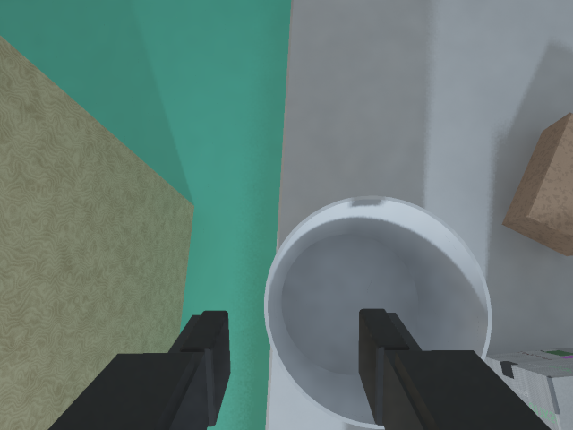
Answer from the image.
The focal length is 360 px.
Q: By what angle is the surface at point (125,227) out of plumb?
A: 0 degrees
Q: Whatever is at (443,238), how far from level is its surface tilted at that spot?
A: 89 degrees
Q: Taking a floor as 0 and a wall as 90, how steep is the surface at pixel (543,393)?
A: 90 degrees
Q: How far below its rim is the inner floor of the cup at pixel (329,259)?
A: 82 mm
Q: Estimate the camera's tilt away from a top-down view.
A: 13 degrees
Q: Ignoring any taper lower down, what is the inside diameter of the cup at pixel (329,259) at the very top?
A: 95 mm
